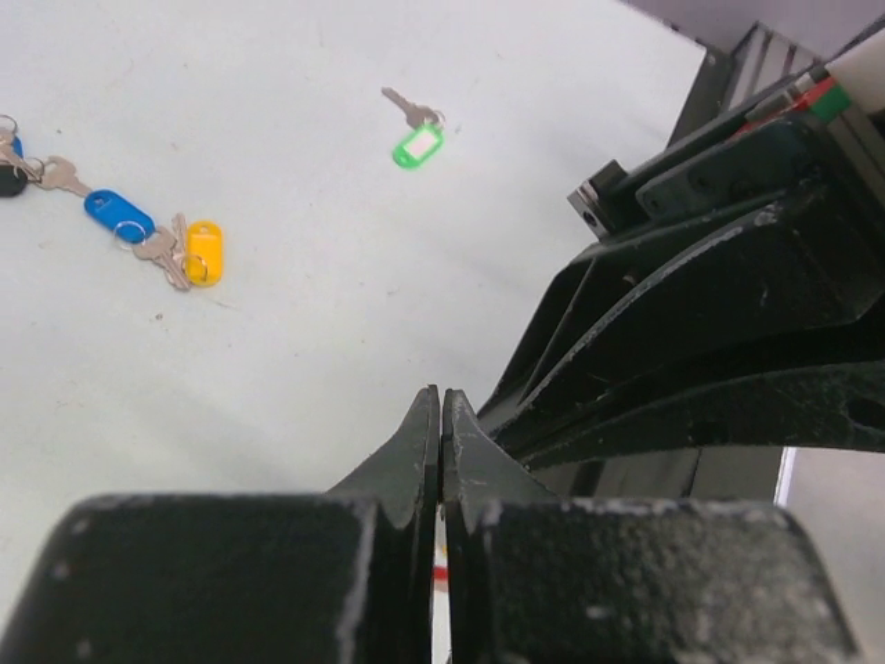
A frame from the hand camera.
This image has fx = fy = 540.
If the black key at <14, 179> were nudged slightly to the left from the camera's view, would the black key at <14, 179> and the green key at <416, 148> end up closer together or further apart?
further apart

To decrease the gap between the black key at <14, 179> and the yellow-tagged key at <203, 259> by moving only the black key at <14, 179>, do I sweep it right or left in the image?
right

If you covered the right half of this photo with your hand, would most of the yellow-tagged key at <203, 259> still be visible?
yes

